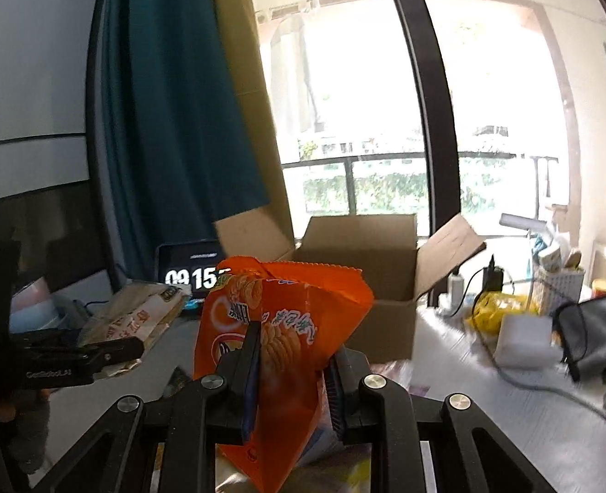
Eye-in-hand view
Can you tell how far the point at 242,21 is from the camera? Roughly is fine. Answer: About 44 centimeters
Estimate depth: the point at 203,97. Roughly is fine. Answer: About 53 centimeters
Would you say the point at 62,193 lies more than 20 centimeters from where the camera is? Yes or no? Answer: Yes
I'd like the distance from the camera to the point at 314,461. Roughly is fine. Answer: About 19 centimeters
